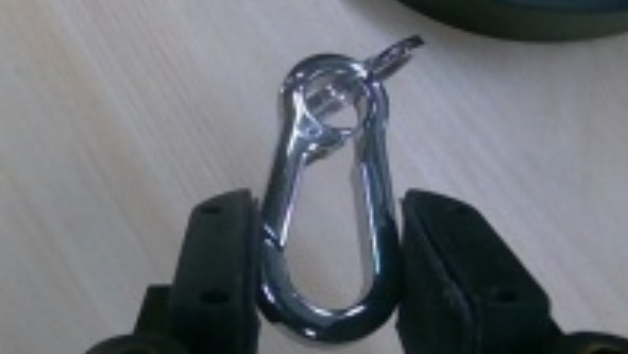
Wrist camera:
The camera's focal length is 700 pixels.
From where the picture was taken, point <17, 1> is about 0.188 m away.
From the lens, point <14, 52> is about 0.187 m away.
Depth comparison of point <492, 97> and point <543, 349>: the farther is point <492, 97>.
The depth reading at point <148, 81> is 0.188 m.
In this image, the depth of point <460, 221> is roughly 0.095 m.
